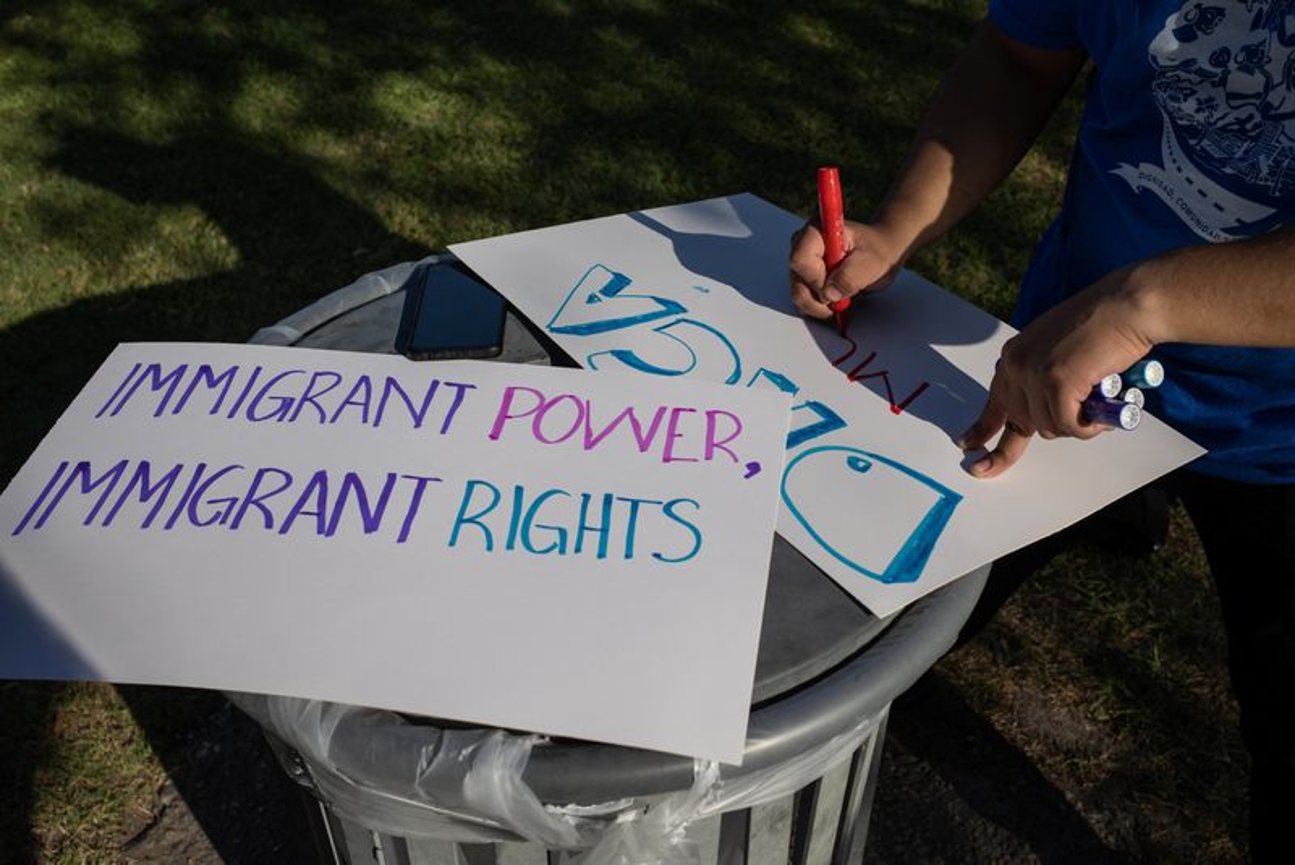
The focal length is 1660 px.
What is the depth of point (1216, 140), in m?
1.168
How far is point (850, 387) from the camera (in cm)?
121.8
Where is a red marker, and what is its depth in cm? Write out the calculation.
Location: (832, 235)
Opposite edges: (827, 166), (842, 334)
Apparent size = sqrt((842 - 827)^2 + (334 - 166)^2) = 169 px
True size: about 12.6 cm
Depth = focal length * true size / apparent size = 1660 * 12.6 / 169 = 123.8 cm
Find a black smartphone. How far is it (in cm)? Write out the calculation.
Location: (450, 315)
Opposite edges: (405, 308), (502, 324)
Apparent size = sqrt((502 - 405)^2 + (324 - 308)^2) = 98 px
True size: about 7.5 cm
Depth = focal length * true size / apparent size = 1660 * 7.5 / 98 = 127.0 cm
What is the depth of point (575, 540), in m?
1.055
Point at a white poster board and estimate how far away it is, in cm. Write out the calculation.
Location: (839, 389)
Opposite edges: (457, 247), (1078, 519)
Apparent size = sqrt((1078 - 457)^2 + (519 - 247)^2) = 678 px
True size: about 50.6 cm
Depth = focal length * true size / apparent size = 1660 * 50.6 / 678 = 123.9 cm
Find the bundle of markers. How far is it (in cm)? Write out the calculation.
Location: (1122, 396)
Opposite edges: (1088, 421), (1161, 365)
Apparent size = sqrt((1161 - 1088)^2 + (421 - 365)^2) = 92 px
True size: about 6.0 cm
Depth = focal length * true size / apparent size = 1660 * 6.0 / 92 = 108.3 cm
